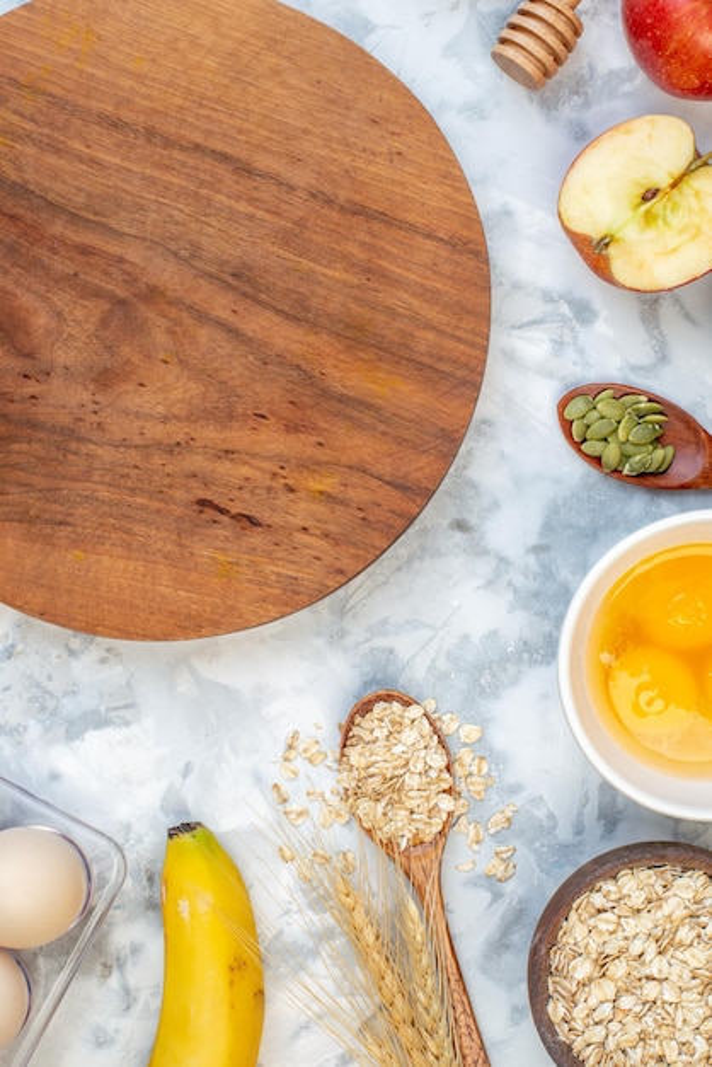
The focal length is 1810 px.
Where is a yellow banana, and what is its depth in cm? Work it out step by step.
Position in the image: (206, 958)
Edges: (200, 824), (213, 1066)
Apparent size = √((213 − 200)² + (1066 − 824)²) = 242 px
Actual size ≈ 9.2 cm
Depth = focal length × actual size ÷ apparent size = 1810 × 9.2 ÷ 242 = 68.8 cm
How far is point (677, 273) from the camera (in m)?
0.67
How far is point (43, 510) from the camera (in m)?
0.67
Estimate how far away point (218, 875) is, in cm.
69.0
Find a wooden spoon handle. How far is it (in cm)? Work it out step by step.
Position in the image: (448, 962)
Edges: (416, 854), (477, 1066)
Apparent size = √((477 − 416)² + (1066 − 854)²) = 221 px
Actual size ≈ 8.4 cm
Depth = focal length × actual size ÷ apparent size = 1810 × 8.4 ÷ 221 = 68.8 cm
